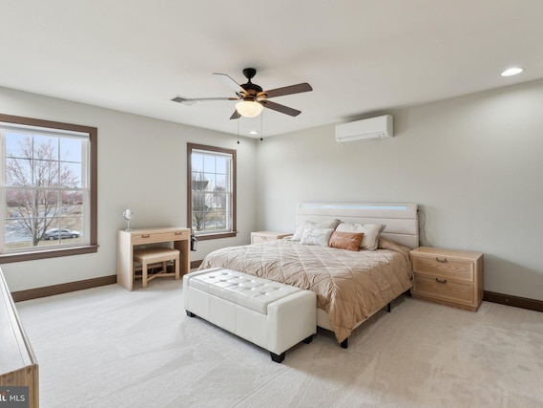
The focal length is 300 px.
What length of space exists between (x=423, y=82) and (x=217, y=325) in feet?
11.4

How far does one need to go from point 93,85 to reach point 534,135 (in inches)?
201

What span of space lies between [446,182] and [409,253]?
3.56ft

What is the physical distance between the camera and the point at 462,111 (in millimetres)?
3880

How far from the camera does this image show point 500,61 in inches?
114

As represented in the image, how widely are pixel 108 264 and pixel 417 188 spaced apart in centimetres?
466

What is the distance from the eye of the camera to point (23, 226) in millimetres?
3782

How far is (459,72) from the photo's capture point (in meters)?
3.14

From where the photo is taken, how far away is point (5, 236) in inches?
143

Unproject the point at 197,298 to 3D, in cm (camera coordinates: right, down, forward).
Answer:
(-77, 98, 307)

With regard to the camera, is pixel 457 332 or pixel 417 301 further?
pixel 417 301

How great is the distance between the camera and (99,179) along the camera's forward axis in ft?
14.1

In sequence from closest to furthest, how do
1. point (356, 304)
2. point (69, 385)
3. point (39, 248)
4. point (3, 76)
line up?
point (69, 385) < point (356, 304) < point (3, 76) < point (39, 248)

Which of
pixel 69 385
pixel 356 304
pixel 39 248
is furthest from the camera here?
pixel 39 248

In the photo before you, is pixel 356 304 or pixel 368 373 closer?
pixel 368 373

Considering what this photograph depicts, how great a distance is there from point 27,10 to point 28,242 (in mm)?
2913

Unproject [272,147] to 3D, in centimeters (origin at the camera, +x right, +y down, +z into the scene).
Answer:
(2, -118, 622)

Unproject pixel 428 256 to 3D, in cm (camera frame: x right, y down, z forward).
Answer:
(195, 65, 370)

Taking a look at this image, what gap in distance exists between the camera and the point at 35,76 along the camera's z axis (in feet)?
10.5

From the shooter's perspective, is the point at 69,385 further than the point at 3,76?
No

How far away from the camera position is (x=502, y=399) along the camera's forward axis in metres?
1.95

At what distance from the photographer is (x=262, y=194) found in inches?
253

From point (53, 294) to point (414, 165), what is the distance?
17.2 feet
